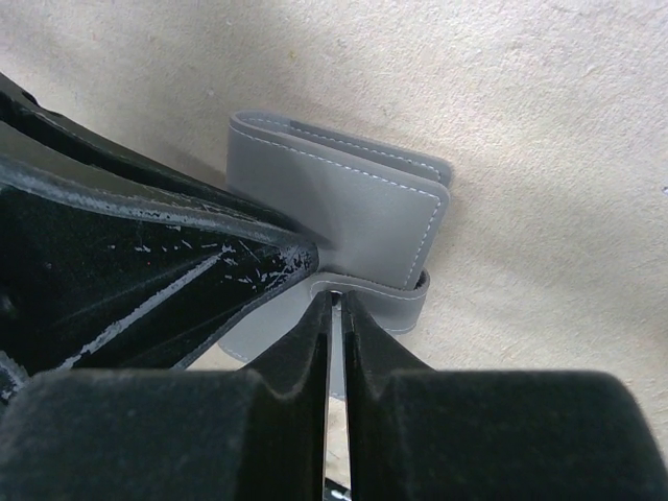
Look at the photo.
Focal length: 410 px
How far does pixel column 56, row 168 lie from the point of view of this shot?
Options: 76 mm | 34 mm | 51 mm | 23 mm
76 mm
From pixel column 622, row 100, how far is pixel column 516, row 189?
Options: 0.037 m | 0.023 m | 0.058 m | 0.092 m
0.037 m
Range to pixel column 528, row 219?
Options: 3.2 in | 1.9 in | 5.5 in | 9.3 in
5.5 in
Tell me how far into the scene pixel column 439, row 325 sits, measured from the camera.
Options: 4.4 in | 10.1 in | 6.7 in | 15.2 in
6.7 in
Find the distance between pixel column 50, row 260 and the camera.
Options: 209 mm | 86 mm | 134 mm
86 mm
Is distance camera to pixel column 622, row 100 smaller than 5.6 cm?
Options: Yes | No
No
